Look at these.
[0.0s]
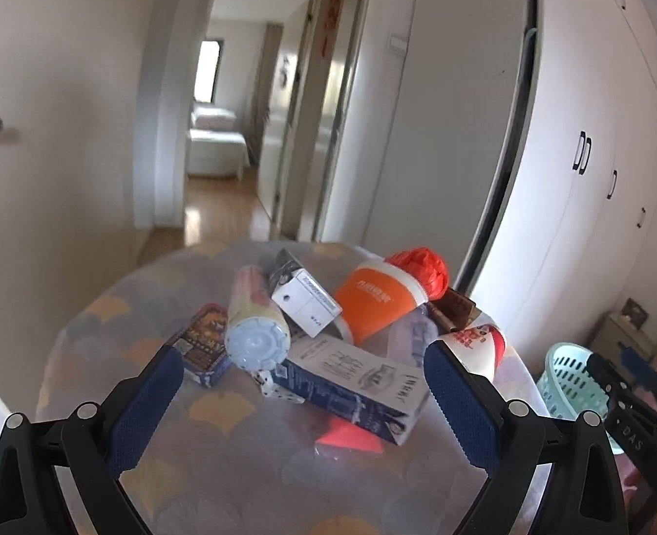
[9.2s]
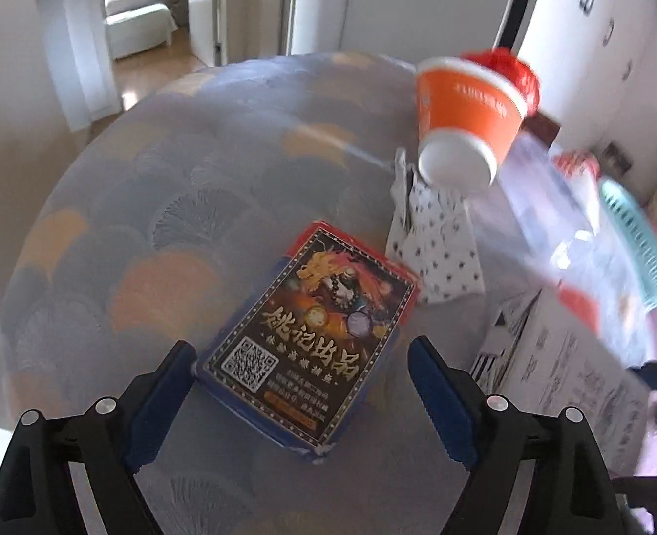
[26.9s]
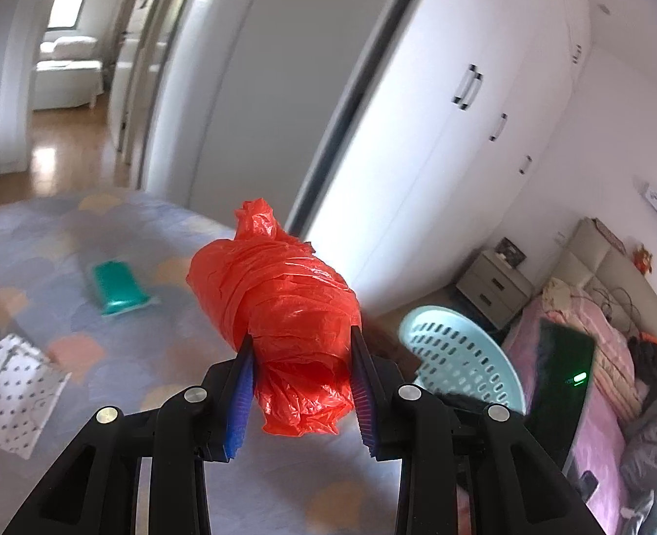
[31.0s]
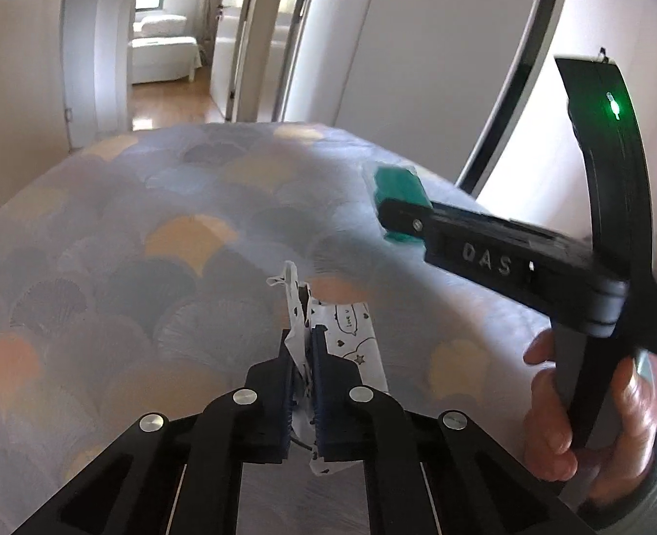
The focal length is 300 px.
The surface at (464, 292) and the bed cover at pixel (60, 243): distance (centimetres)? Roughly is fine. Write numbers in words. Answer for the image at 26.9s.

two hundred twenty-four centimetres

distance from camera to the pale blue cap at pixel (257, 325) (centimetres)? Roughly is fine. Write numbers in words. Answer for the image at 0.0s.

twenty-one centimetres

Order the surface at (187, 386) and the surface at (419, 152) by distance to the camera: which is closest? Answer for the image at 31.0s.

the surface at (187, 386)

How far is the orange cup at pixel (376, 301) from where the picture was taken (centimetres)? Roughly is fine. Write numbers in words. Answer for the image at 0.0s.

thirty-two centimetres

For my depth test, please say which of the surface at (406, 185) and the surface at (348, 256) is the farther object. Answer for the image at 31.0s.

the surface at (348, 256)

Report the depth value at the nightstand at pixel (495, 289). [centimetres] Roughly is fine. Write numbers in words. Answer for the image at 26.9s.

one hundred eighty-seven centimetres

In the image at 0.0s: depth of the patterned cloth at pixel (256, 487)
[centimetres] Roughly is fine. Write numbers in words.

eighteen centimetres

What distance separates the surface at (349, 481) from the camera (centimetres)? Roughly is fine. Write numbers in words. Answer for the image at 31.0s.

eleven centimetres

